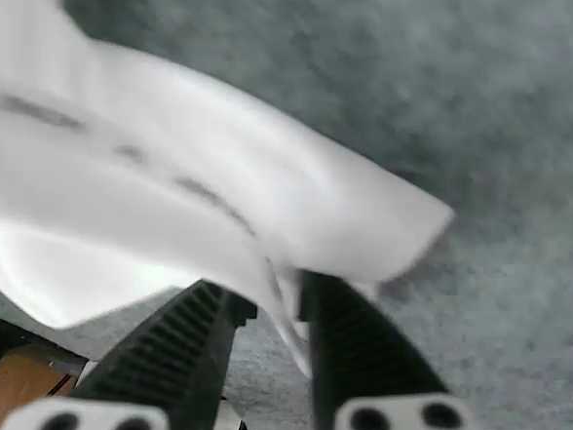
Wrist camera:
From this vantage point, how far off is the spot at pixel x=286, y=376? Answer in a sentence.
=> It's 23.1 cm away.
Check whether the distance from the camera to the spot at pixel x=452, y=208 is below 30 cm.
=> yes
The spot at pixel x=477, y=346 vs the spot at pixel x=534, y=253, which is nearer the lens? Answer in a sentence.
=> It's the spot at pixel x=534, y=253.
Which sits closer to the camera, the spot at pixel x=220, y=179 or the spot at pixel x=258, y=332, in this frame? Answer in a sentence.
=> It's the spot at pixel x=220, y=179.
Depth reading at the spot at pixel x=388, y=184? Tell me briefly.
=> Depth: 11.9 cm.
